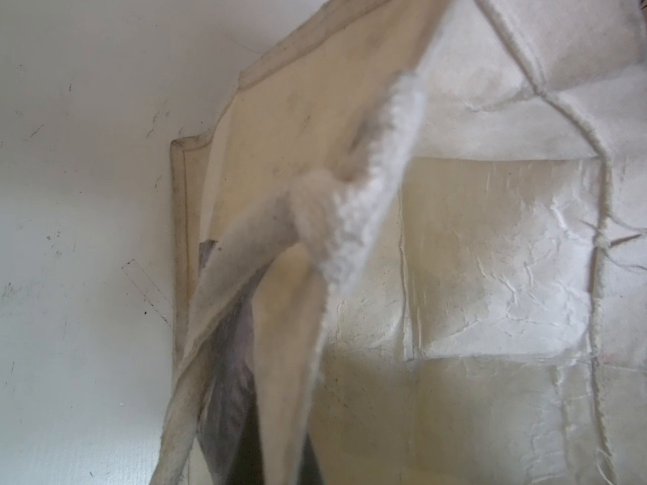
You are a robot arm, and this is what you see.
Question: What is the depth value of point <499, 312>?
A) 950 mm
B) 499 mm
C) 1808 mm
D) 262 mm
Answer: D)

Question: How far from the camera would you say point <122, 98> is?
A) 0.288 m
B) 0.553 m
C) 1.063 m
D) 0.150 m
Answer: A)

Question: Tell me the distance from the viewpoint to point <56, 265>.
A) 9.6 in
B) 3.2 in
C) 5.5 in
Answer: A)

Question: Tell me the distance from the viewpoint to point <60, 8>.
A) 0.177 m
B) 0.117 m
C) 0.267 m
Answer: C)

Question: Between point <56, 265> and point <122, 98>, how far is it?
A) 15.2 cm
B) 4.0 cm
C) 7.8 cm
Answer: A)

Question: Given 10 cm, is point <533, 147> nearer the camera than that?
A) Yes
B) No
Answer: B)

